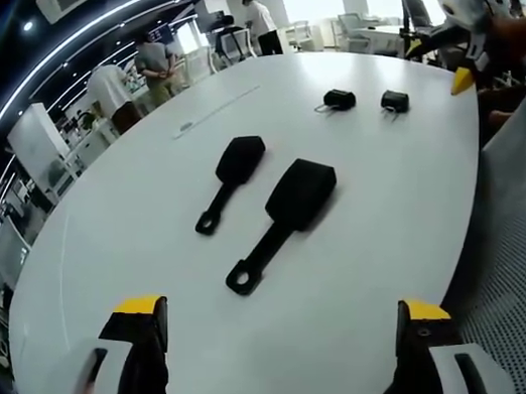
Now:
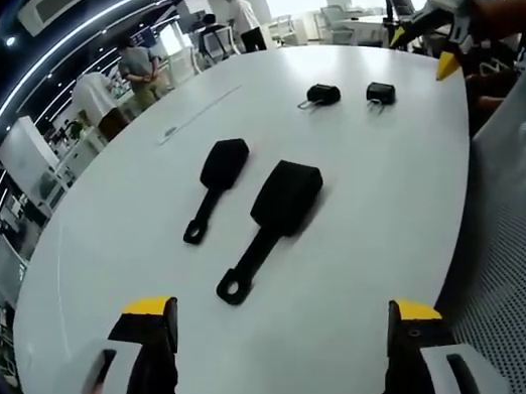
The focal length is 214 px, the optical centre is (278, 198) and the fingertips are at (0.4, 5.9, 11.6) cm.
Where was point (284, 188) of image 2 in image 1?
[298, 185]
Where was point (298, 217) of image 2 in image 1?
[311, 213]
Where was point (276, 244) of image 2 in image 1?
[288, 238]
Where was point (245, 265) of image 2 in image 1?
[256, 257]
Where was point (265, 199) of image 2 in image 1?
[280, 194]
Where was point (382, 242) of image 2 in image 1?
[391, 242]
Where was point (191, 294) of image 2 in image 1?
[198, 284]
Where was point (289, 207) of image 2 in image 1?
[303, 203]
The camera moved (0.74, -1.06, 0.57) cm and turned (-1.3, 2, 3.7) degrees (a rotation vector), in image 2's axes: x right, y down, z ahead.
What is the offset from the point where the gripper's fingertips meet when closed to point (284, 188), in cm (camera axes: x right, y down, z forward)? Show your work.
Match in image 1: (298, 185)
Lens distortion: small
With the camera's turn undone = (298, 185) rotated by (1.3, -2, -3.7) degrees = (289, 179)
Parallax in y = 179 − 188 = -9 px, too small to triangulate
Depth ≈ 21.9 cm
Right of the camera = (x − centre x) × depth ÷ focal length = (284 − 278) × 21.9 ÷ 214 = 0.6 cm
Down from the camera = (y − centre y) × depth ÷ focal length = (188 − 198) × 21.9 ÷ 214 = -1.0 cm
Offset = (right, down, depth) − fingertips = (0.6, -1.0, 21.9) − (0.4, 5.9, 11.6) = (0.2, -6.9, 10.3) cm
Is that point where the fingertips would close? no
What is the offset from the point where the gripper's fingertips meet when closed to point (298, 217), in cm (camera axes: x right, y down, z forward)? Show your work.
Match in image 1: (311, 213)
Lens distortion: small
With the camera's turn undone = (311, 213) rotated by (1.3, -2, -3.7) degrees = (304, 206)
Parallax in y = 206 − 217 = -11 px
Pixels from centre = 206 − 198 = 8 px
Depth = (focal length × move down − pixels from centre × move ahead) ÷ parallax = (214 × (-1.06) − 8 × 0.57) ÷ (-11) = (-226.84 − 4.56) ÷ (-11) = -231.4 ÷ (-11) = 21.0 cm
Right of the camera = (x − centre x) × depth ÷ focal length = (298 − 278) × 21.0 ÷ 214 = 2.0 cm
Down from the camera = (y − centre y) × depth ÷ focal length = (217 − 198) × 21.0 ÷ 214 = 1.9 cm
Offset = (right, down, depth) − fingertips = (2.0, 1.9, 21.0) − (0.4, 5.9, 11.6) = (1.6, -4.0, 9.4) cm
Is that point where the fingertips would close? no
